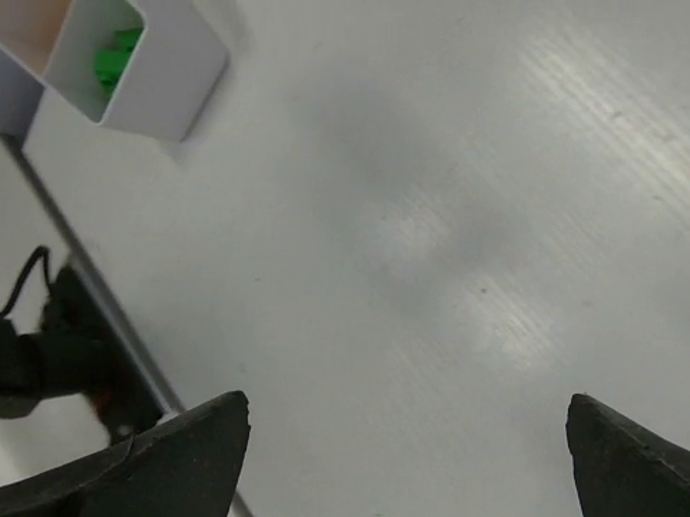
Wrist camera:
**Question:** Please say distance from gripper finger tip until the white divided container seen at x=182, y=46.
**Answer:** About 38.3cm from the white divided container seen at x=182, y=46.

